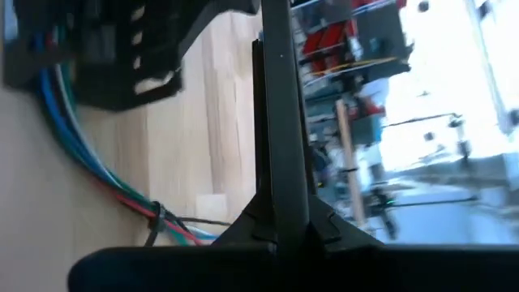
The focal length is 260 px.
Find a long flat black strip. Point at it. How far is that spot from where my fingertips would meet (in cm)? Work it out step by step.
Where the fingertips would meet: at (284, 192), depth ~ 10.9 cm
Long flat black strip: at (279, 122), depth ~ 8.0 cm
Ahead = object depth - fingertip depth = 8.0 - 10.9 = -2.9 cm
Right of the fingertips ~ -0.4 cm
Down from the fingertips ~ -2.6 cm
Straight-line distance = sqrt(ahead**2 + right**2 + down**2) = sqrt((-2.9)**2 + (-0.4)**2 + (-2.6)**2) = 3.9 cm
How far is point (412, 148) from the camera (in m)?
2.692
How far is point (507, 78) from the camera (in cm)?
247.3
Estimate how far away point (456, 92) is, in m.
2.603
